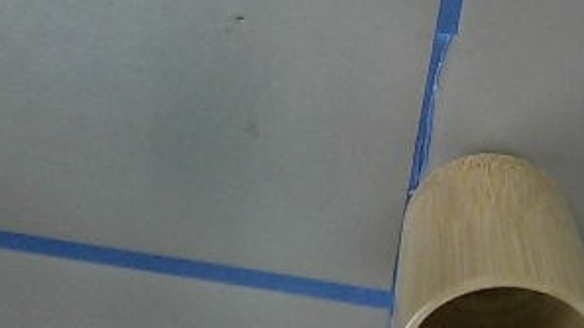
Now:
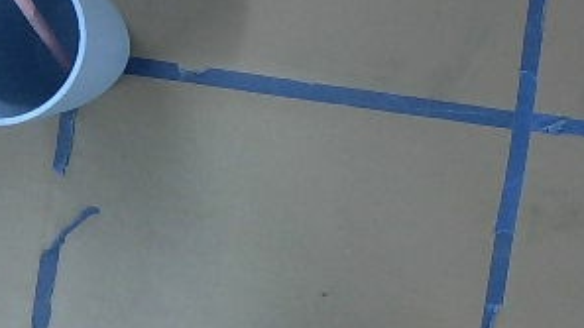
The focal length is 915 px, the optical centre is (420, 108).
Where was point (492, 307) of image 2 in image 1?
[444, 36]
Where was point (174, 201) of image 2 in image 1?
out of view
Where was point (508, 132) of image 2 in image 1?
out of view
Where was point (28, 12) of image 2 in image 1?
out of view
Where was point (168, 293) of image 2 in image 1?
[51, 13]
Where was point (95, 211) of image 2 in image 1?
out of view
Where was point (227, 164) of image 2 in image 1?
out of view
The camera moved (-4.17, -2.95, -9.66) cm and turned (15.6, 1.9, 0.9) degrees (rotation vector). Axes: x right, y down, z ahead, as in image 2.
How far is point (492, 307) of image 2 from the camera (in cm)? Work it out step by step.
In image 1: (444, 36)
Lens distortion: small
Without the rotation = (444, 36) rotated by (-15.6, -1.9, -0.9) degrees = (414, 287)
Shift in x = 414 − 492 = -78 px
Pixels from centre = 414 − 420 = -6 px
Depth = (focal length × move right − pixels from centre × move ahead) ÷ shift = (915 × (-4.17) − (-6) × (-9.66)) ÷ (-78) = (-3815.55 − 57.96) ÷ (-78) = -3873.51 ÷ (-78) = 49.7 cm
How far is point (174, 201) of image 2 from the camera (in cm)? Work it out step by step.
In image 1: out of view, so can't triangulate
Depth by eye ≈ 49.7 cm
